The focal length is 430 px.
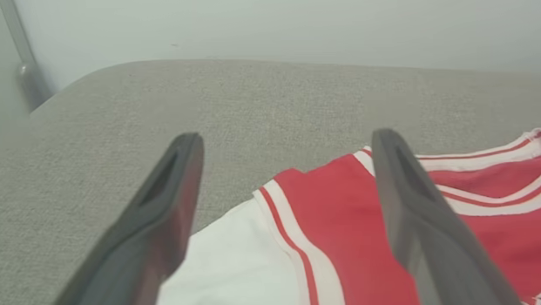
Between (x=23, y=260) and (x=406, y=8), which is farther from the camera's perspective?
(x=406, y=8)

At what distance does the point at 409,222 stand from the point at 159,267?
0.047 metres

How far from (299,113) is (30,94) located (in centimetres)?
63.0

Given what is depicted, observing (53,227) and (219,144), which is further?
(219,144)

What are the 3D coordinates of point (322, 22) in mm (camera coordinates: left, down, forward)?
(-81, -203, 643)

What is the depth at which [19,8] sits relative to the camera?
74.1 centimetres

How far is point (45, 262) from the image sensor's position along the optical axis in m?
0.275

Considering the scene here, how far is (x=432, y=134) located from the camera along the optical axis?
13.44 inches

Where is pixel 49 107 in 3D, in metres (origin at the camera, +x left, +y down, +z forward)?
(0.224, -0.046, 0.445)

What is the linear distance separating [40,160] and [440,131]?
0.330 meters

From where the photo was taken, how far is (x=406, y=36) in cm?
62.7

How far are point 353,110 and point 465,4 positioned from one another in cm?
33.5

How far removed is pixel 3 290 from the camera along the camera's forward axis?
0.865 feet

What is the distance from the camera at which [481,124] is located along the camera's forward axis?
0.352 meters

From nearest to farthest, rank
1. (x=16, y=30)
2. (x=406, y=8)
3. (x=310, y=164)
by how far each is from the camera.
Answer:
(x=310, y=164) < (x=406, y=8) < (x=16, y=30)

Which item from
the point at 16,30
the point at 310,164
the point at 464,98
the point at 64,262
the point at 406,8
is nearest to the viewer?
the point at 64,262

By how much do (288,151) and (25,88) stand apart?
650 millimetres

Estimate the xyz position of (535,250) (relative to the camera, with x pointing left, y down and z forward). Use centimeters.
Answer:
(-15.0, 5.6, 23.4)

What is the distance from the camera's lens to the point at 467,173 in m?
0.288

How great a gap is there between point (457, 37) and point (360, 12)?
153 millimetres

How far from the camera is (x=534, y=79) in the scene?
0.427 meters

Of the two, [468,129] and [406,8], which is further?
[406,8]

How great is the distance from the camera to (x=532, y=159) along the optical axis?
28.0 cm
